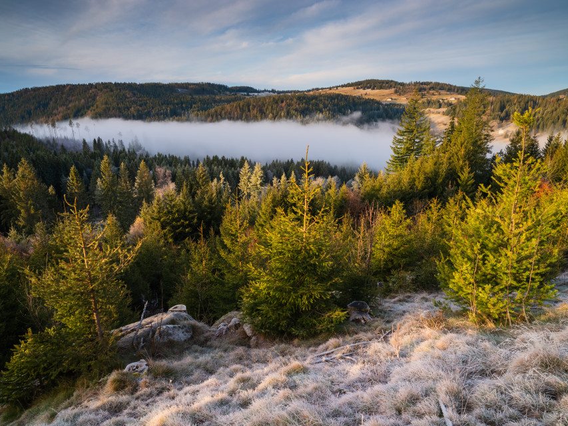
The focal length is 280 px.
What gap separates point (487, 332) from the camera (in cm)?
730

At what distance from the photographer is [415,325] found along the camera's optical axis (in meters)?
9.12

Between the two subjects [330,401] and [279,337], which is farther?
[279,337]

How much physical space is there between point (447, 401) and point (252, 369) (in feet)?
19.5

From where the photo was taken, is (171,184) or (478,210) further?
(171,184)

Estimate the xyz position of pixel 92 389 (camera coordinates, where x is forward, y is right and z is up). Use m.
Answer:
(8.50, -5.94, -5.47)

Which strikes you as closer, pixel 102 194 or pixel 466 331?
pixel 466 331

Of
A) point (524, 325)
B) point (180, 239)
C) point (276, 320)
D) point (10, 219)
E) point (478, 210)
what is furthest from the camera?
point (10, 219)

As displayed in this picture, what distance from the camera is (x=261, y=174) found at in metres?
69.4

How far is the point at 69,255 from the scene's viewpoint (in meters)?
9.93

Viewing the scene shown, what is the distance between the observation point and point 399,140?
43.8m

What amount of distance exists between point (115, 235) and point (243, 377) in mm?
27264

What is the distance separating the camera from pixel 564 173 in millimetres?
35648

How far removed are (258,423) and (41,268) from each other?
27.9 meters

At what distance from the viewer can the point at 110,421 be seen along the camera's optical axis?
648cm

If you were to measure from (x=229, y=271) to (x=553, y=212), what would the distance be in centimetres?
1602

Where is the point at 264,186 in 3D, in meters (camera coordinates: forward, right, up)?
(73.47, -5.20, 7.17)

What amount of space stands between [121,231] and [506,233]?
38849 mm

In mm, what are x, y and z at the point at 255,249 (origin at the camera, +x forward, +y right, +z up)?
(17112, -1792, -2269)

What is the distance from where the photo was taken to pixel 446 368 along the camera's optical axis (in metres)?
5.61

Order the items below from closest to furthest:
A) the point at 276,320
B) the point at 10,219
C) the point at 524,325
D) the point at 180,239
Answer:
the point at 524,325 → the point at 276,320 → the point at 180,239 → the point at 10,219

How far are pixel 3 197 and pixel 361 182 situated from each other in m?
69.6

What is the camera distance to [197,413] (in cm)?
576
